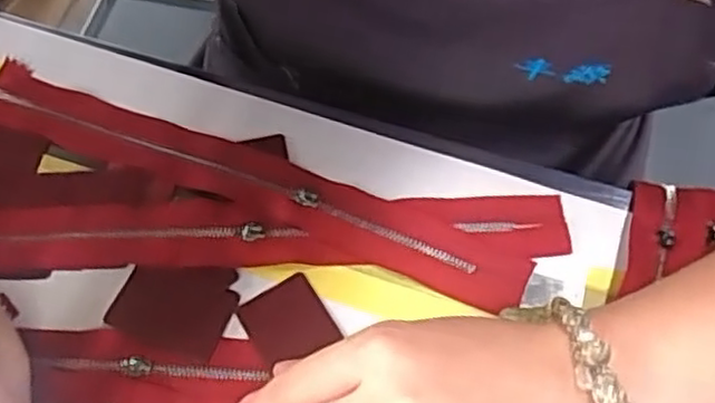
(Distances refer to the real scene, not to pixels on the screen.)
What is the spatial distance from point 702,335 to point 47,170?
0.985 ft

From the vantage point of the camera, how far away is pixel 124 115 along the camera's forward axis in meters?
0.383

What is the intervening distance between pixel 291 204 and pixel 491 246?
9.3 centimetres

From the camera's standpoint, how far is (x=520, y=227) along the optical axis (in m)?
0.347

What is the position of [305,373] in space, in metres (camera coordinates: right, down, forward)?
(-0.018, 0.060, 0.260)

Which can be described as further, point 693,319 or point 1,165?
point 1,165

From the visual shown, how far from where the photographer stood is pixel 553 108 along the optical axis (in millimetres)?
365

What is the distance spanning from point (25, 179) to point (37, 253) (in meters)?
0.046

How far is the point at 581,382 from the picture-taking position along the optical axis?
0.851 ft

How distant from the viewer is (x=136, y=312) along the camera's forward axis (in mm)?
330

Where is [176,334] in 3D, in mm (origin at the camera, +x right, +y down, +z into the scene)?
(-79, 58, 325)

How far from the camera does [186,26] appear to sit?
48.08 inches

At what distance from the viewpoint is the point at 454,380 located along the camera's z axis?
245mm

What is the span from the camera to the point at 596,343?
0.866ft

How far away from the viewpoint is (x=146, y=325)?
1.073 ft

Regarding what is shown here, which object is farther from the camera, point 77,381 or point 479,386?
point 77,381

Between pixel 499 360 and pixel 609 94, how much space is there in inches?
5.50

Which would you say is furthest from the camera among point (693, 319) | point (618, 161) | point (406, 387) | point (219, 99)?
point (618, 161)

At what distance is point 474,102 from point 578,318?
14.9 centimetres

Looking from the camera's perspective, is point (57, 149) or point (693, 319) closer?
point (693, 319)

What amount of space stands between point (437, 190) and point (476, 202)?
5.5cm

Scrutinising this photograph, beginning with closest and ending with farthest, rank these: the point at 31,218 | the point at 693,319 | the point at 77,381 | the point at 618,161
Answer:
the point at 693,319 < the point at 77,381 < the point at 31,218 < the point at 618,161

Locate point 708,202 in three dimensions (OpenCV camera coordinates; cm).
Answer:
(15.9, 0.1, 34.5)
